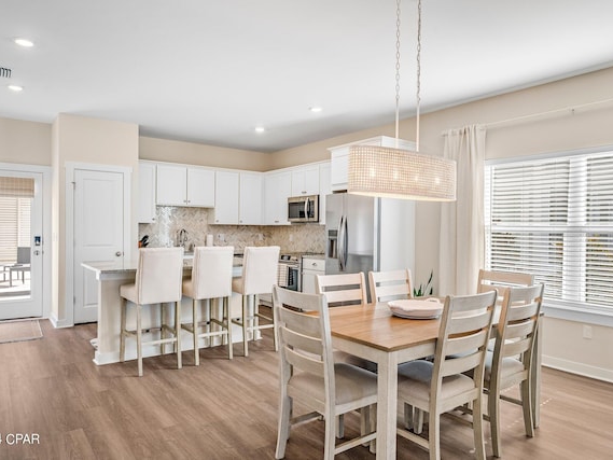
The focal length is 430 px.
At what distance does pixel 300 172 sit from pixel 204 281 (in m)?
3.04

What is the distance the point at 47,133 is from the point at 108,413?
4.51 metres

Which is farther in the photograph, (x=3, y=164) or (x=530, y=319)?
(x=3, y=164)

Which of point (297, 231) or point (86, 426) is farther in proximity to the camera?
point (297, 231)

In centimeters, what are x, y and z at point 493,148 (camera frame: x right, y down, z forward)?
(197, -86, 447)

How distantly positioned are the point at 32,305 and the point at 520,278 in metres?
6.08

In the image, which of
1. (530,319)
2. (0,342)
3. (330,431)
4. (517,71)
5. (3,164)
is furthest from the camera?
(3,164)

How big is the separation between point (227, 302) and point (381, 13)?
3.08m

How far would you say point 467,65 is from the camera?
12.1 ft

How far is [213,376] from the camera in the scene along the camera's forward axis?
12.3ft

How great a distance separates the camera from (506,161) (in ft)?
14.4

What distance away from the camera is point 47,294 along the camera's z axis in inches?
235

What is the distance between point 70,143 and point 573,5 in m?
5.44

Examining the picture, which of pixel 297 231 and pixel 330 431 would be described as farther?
pixel 297 231

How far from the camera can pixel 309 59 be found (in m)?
3.65

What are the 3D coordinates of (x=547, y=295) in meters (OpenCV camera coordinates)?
(2.34, 0.64, 4.13)

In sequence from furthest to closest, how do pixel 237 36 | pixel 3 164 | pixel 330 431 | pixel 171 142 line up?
pixel 171 142 > pixel 3 164 > pixel 237 36 > pixel 330 431

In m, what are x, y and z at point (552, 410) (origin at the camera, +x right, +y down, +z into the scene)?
(1.77, 1.30, 3.07)

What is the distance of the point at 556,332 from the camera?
4.04m

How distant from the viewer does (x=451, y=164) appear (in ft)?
8.98

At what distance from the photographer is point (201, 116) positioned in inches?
216

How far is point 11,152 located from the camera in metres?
5.68

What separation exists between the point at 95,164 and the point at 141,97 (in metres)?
1.42
